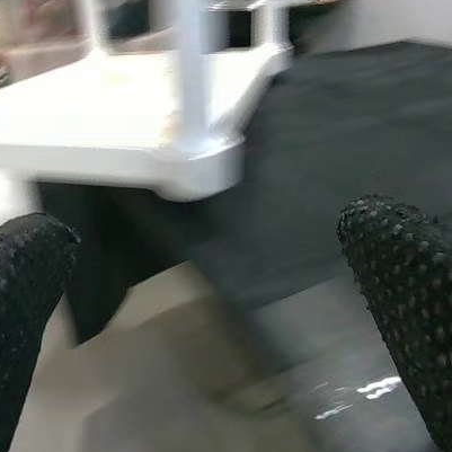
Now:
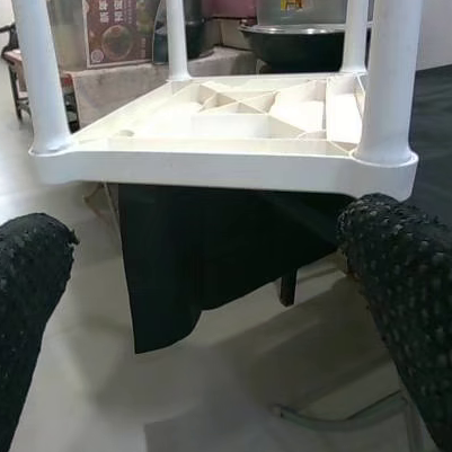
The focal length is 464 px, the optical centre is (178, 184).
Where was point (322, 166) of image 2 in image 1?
[127, 158]
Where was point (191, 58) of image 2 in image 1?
[133, 33]
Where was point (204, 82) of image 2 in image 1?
[114, 61]
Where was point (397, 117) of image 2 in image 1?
[190, 105]
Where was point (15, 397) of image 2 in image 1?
on the gripper
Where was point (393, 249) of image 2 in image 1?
on the gripper
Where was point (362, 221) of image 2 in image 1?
on the gripper
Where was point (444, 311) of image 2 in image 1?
on the gripper
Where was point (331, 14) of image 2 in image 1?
out of view
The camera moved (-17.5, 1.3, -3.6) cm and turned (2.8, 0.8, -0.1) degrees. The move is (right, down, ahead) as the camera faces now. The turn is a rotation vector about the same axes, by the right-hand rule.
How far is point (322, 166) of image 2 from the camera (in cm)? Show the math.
Same point in image 1: (127, 158)
Lens distortion: small
Corrected for the turn = (127, 158) rotated by (-2.8, -0.8, 0.1) degrees = (121, 181)
Disparity in x = 121 − 322 = -201 px
Pixels from centre = 121 − 178 = -57 px
Depth = (focal length × move right − pixels from centre × move ahead) / disparity = (464 × (-17.5) − (-57) × (-3.6)) / (-201) = (-8120 − 205.2) / (-201) = -8325.2 / (-201) = 41.4 cm
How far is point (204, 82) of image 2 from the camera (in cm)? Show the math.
Same point in image 1: (114, 61)
Lens distortion: small
Corrected for the turn = (114, 61) rotated by (-2.8, -0.8, 0.1) degrees = (108, 85)
Disparity in x = 108 − 204 = -96 px
Pixels from centre = 108 − 178 = -70 px
Depth = (focal length × move right − pixels from centre × move ahead) / disparity = (464 × (-17.5) − (-70) × (-3.6)) / (-96) = (-8120 − 252) / (-96) = -8372 / (-96) = 87.2 cm
